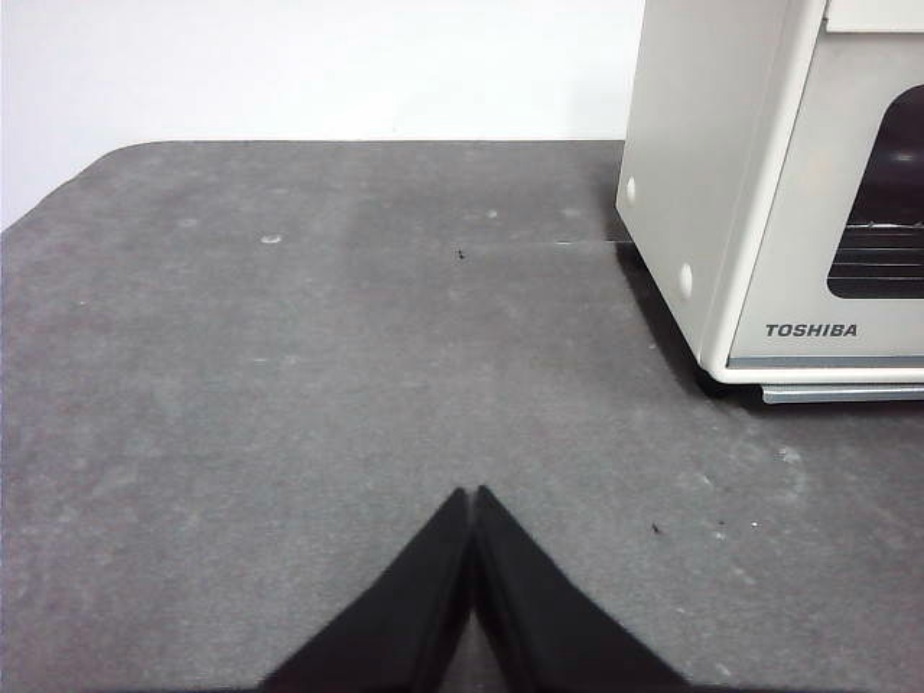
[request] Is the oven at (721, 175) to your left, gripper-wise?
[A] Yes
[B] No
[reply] B
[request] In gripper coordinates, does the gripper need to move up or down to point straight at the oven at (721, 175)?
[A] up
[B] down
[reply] A
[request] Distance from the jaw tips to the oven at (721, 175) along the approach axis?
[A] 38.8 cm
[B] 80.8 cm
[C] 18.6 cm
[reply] C
